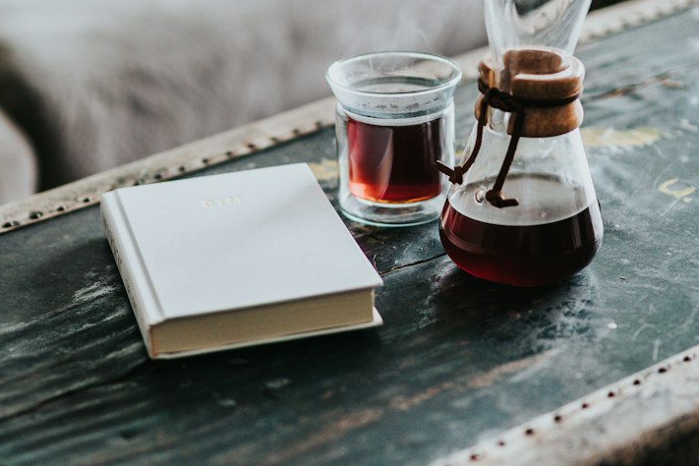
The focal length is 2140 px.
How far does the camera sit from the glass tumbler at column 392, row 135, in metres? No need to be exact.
Around 1.41 m
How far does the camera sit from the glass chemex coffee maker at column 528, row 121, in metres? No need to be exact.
Around 1.31 m
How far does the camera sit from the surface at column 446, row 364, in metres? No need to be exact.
Around 1.28 m
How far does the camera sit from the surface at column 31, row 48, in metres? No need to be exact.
Around 1.98 m
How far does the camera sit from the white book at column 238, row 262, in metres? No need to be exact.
Around 1.32 m
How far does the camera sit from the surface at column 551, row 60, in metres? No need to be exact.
Around 1.32 m
